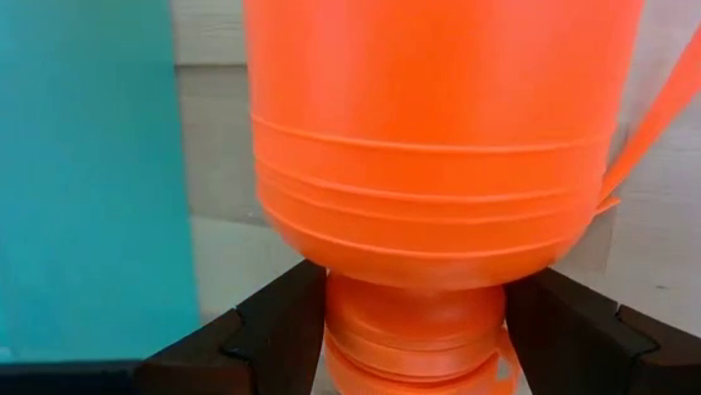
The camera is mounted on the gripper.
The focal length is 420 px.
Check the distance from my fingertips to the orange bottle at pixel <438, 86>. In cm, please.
Roughly 5.7cm.
